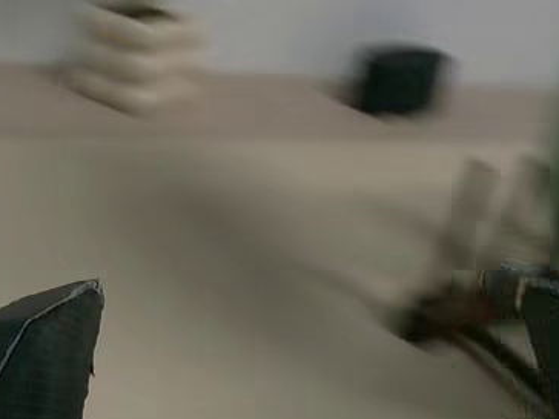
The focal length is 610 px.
viewer distance to the potted plant at (131, 54) ... 54.5 cm
viewer distance to point (481, 353) ... 30.9 cm
viewer distance to point (19, 366) ... 6.8 cm
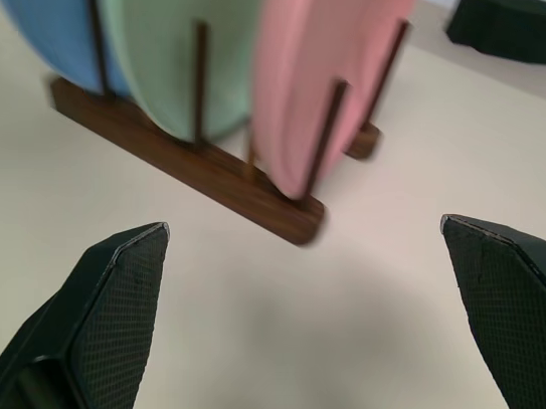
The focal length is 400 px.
viewer distance to the rack at (205, 172) ... 24.0 cm
viewer distance to point (378, 172) ... 29.0 cm
viewer distance to point (368, 138) ... 28.7 cm
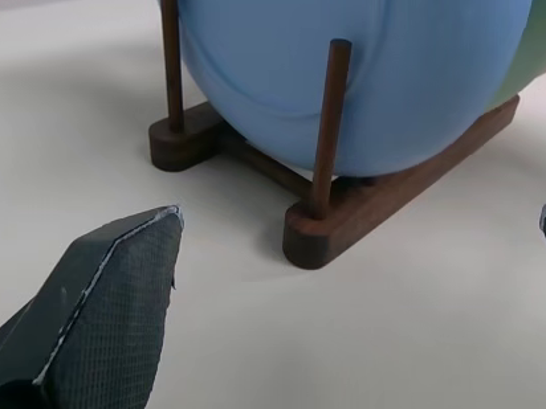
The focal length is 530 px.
viewer distance to the blue plate at (341, 5) ... 17.7 cm
viewer distance to point (479, 158) ... 30.3 cm
viewer distance to point (220, 139) ... 28.2 cm
